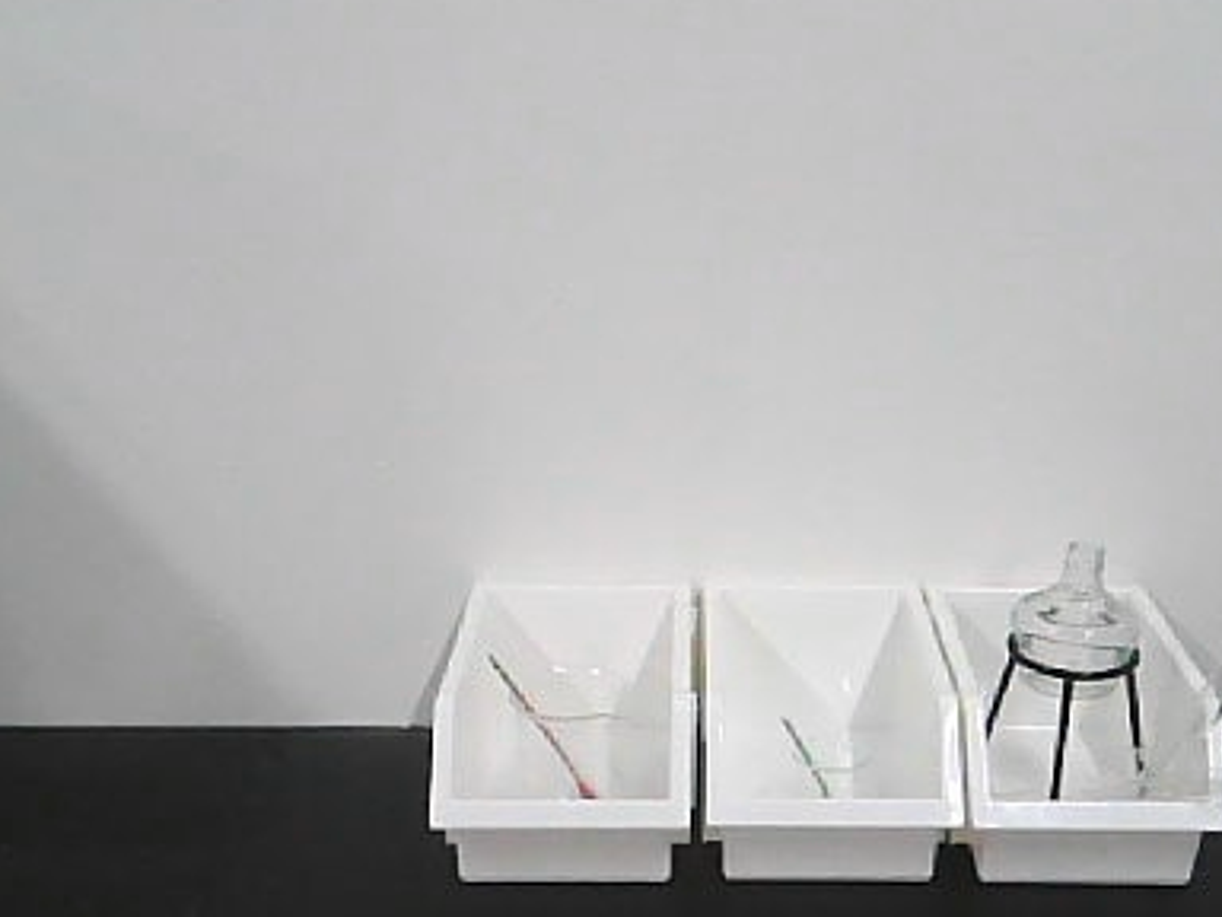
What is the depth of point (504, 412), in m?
1.054
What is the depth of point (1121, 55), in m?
0.968
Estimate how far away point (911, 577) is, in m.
1.102
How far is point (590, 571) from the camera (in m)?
1.104
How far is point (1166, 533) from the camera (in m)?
1.092
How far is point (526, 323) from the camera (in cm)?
103.3
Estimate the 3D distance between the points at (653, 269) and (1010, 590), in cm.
33.1
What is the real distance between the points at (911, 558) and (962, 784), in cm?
22.9
